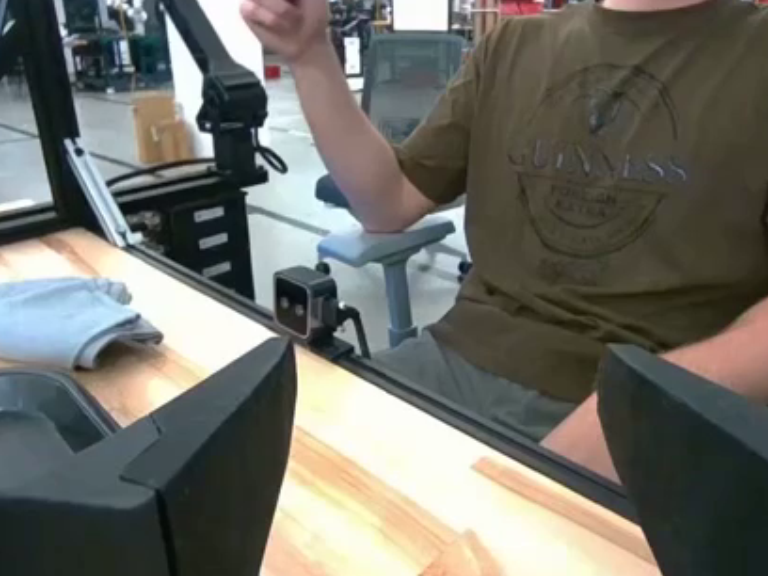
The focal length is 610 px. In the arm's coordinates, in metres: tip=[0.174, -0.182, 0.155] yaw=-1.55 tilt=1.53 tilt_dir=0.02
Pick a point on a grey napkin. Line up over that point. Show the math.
Grey napkin: at (49, 320)
Spot straight below the gripper: below the picture
Error right in the picture ≈ -0.264 m
Error up in the picture ≈ 0.302 m
Picture right, in the arm's axes = (cos(yaw), sin(yaw)) = (cos(-1.55), sin(-1.55)) = (0.021, -1.000)
Picture up, in the arm's axes = (-sin(yaw), cos(yaw)) = (1.000, 0.021)
Move = error right * picture right + error up * picture up = -0.264 * (0.021, -1.000) + 0.302 * (1.000, 0.021) = (0.296, 0.270) m
Target = tip + move = (0.174, -0.182) + (0.296, 0.270) = (0.470, 0.088) m
Length of the move = sqrt(0.296^2 + 0.270^2) = 0.401 m
Lined up before the move (within 0.02 m)? 0.401 >= 0.02, so no
